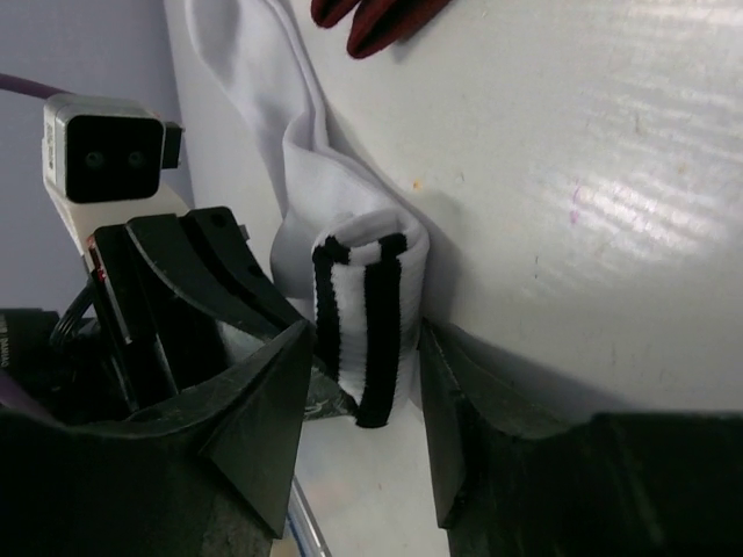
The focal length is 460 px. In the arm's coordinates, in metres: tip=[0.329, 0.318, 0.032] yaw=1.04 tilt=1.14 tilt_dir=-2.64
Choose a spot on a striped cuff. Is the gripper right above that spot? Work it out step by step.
Striped cuff: at (369, 258)
Spot straight below the gripper: (364, 332)
Offset right in the picture ≈ 0.013 m
Offset up in the picture ≈ 0.031 m
Picture right, in the arm's axes = (cos(yaw), sin(yaw)) = (cos(1.04), sin(1.04)) = (0.506, 0.862)
Picture up, in the arm's axes = (-sin(yaw), cos(yaw)) = (-0.862, 0.506)
Move = offset right · picture right + offset up · picture up = 0.013 · (0.506, 0.862) + 0.031 · (-0.862, 0.506) = (-0.020, 0.027) m
New position = tip + move = (0.329, 0.318) + (-0.020, 0.027) = (0.309, 0.345) m
Distance to move = √((-0.020)² + 0.027²) = 0.034 m
Lined up (within 0.02 m)? 0.034 ≥ 0.02, so no
